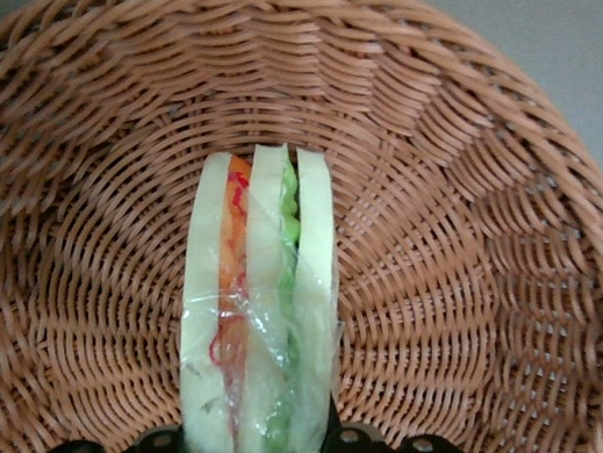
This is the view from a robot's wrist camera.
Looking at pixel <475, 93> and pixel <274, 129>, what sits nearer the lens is pixel <475, 93>.
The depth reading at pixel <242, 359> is 0.13 metres.
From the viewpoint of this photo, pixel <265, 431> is 0.13 metres away.
